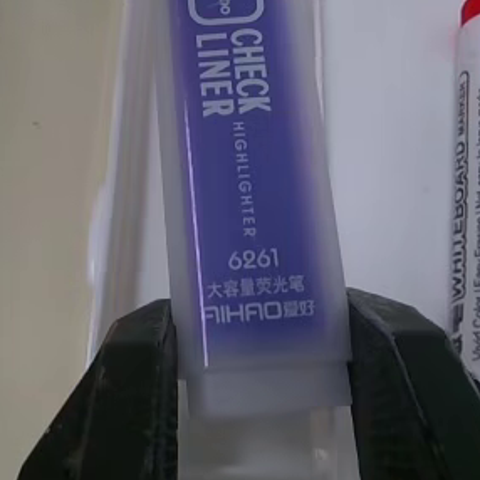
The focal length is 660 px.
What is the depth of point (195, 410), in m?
0.094
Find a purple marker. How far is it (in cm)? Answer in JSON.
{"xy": [257, 279], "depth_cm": 9.2}
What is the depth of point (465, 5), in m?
0.151
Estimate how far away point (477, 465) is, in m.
0.062
